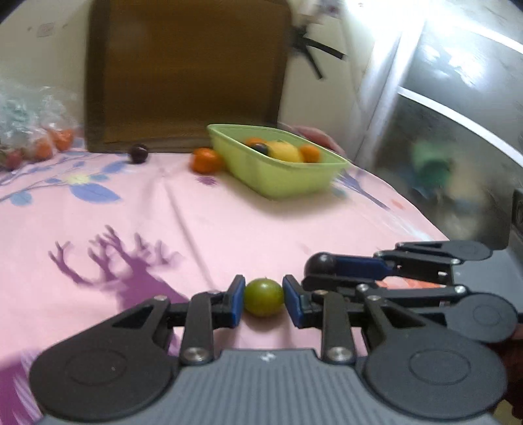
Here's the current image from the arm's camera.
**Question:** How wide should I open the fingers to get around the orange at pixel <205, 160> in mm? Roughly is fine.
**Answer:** 46 millimetres

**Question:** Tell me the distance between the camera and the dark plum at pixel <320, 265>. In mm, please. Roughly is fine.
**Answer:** 174 millimetres

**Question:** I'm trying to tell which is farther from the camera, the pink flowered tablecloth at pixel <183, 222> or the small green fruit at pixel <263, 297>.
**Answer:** the pink flowered tablecloth

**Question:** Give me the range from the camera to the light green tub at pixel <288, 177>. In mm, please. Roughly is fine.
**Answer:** 272 millimetres

